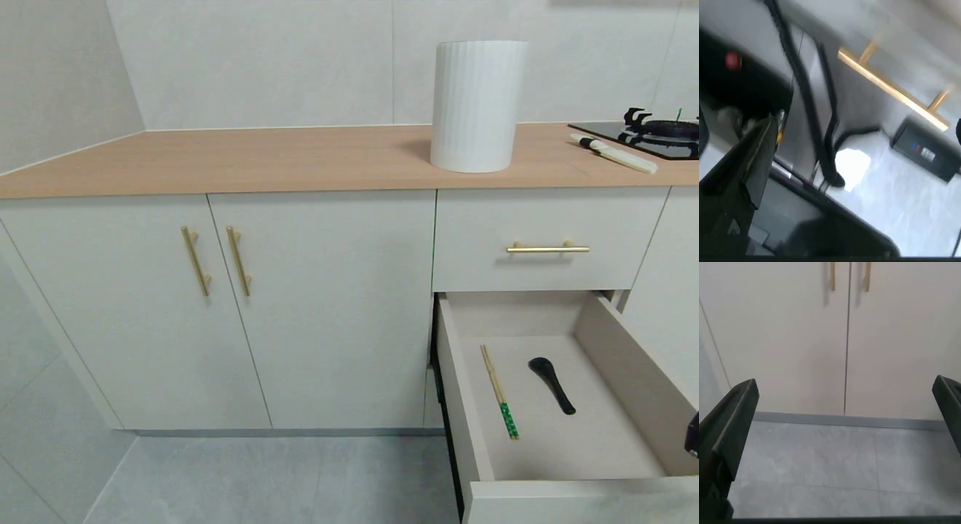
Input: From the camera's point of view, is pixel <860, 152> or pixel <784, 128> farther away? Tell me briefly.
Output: Farther: pixel <860, 152>
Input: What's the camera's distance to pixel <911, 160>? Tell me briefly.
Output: Somewhere near 67 centimeters.
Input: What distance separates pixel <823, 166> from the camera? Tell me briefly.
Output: Looks like 49 centimeters.
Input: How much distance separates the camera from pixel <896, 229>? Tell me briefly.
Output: 75 centimeters.
